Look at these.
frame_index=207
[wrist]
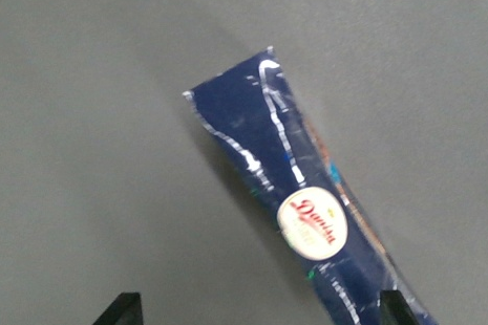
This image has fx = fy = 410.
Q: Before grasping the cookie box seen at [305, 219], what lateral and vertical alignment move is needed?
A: Right: 2.0 cm, up: 2.8 cm
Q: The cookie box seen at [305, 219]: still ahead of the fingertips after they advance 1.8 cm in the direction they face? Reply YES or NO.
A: NO
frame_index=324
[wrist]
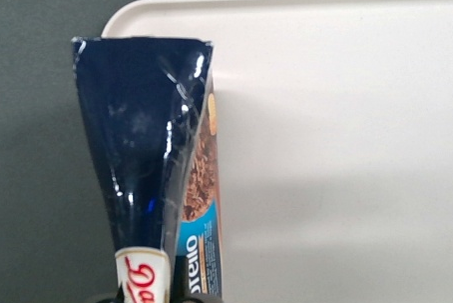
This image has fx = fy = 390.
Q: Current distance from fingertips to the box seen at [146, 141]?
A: Around 8.0 cm
